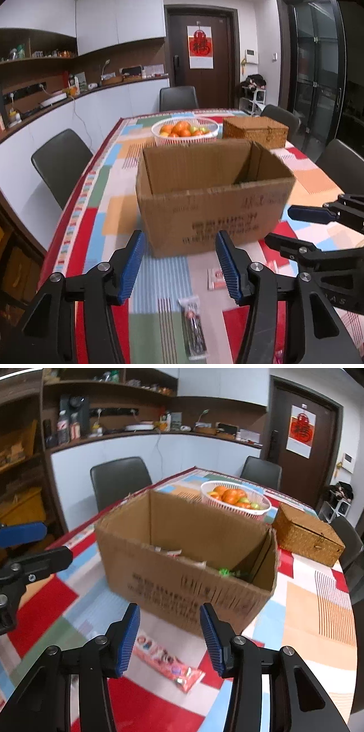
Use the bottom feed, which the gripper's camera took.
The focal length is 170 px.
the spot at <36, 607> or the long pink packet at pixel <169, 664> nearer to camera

The long pink packet at pixel <169, 664> sits closer.

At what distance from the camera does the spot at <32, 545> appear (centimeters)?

Roughly 84.1 cm.

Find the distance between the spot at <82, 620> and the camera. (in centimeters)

Maybe 24.8 cm.

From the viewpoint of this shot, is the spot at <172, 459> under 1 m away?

No.

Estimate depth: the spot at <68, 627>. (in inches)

It's 9.1 in away.

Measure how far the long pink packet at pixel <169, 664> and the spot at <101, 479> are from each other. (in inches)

About 33.2 in.

